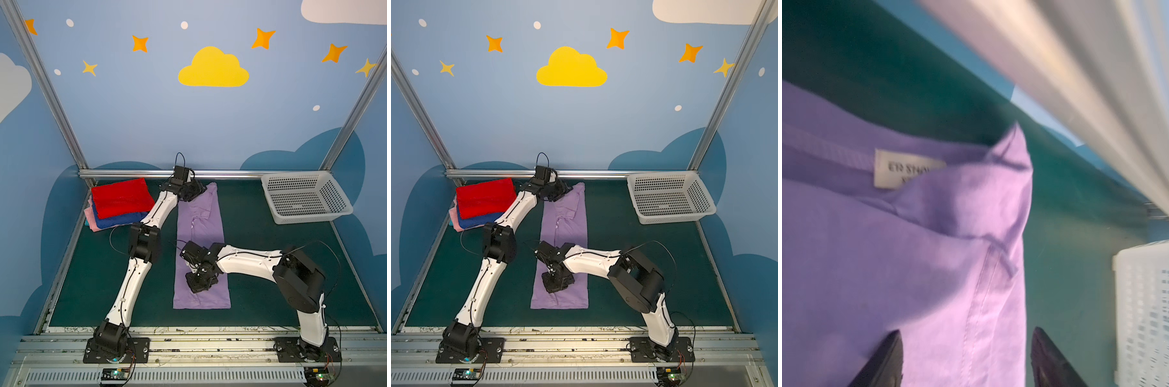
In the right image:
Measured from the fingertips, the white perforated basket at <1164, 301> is 29.4cm away.
